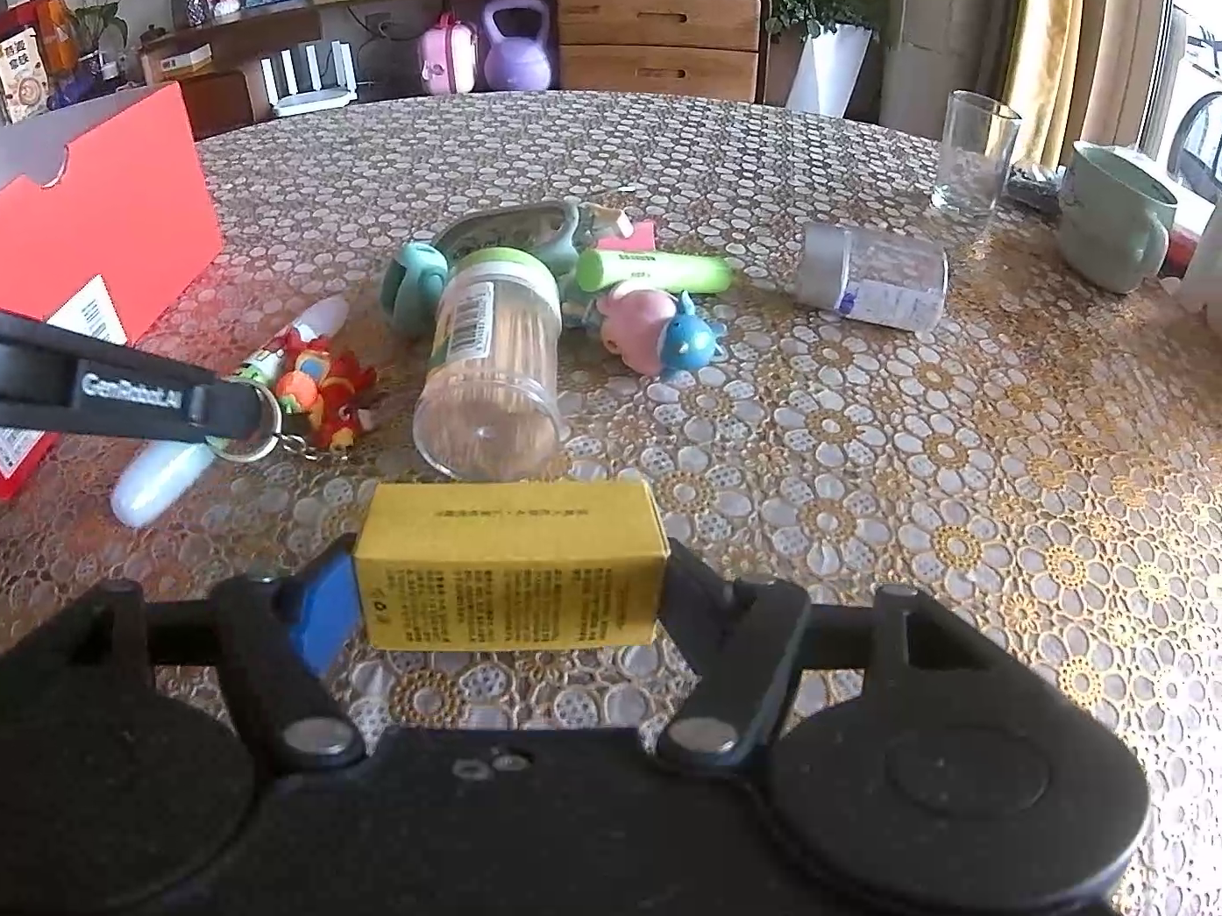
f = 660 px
**Question:** Should the camera pan left to bring the red box at column 76, row 218 to the centre of the shot? Answer in JSON.
**Answer:** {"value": "yes"}

**Question:** Would the test x < width / 2 evaluate to true for the patterned cloth at column 1031, row 460? Answer in JSON.
**Answer:** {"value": "no"}

